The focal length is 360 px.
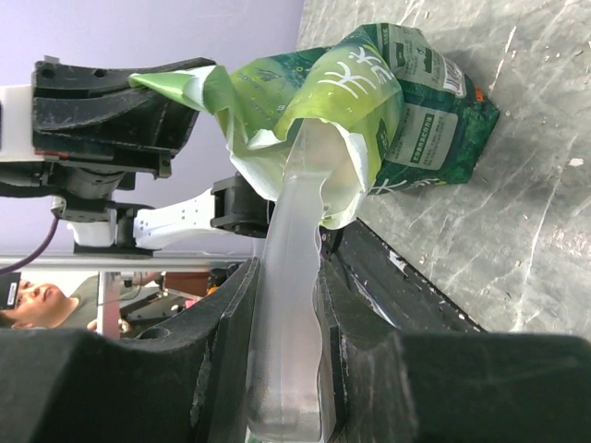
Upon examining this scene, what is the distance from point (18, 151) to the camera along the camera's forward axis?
25.6cm

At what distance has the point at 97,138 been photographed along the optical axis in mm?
263

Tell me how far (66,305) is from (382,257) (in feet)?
4.520

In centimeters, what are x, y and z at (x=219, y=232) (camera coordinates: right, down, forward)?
(-12.0, 1.8, 52.5)

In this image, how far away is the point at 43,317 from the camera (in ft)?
4.246

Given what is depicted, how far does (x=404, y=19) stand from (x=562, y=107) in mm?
221

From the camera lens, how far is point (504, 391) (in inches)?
1.20

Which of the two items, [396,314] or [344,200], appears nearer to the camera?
[344,200]

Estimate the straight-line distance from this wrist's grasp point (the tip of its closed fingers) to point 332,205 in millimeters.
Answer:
51

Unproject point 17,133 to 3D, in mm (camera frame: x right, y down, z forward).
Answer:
(-200, -60, 252)

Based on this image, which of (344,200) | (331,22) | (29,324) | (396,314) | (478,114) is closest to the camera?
(344,200)

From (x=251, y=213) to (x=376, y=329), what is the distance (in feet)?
1.376

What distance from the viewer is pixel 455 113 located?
260mm

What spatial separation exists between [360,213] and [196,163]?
1.489ft

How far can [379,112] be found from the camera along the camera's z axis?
19.9cm

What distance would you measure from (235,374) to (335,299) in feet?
0.103

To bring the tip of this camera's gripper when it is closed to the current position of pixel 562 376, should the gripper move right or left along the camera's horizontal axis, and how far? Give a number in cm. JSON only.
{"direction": "right", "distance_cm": 2.8}

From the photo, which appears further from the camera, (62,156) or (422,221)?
(422,221)

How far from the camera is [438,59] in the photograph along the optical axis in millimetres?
260

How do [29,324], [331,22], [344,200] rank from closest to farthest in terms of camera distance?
[344,200], [331,22], [29,324]

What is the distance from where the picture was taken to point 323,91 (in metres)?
0.191

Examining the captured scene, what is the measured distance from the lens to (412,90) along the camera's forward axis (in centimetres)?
24.7

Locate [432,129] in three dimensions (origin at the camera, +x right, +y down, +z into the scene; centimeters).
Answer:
(9.3, -6.4, 25.9)

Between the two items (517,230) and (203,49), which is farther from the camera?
(203,49)

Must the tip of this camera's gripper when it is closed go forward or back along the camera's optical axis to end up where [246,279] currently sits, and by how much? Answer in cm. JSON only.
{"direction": "back", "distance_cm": 3.4}

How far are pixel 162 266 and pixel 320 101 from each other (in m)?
0.709

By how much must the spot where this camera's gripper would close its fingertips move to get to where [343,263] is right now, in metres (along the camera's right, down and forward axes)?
(0.059, 0.039, 0.326)
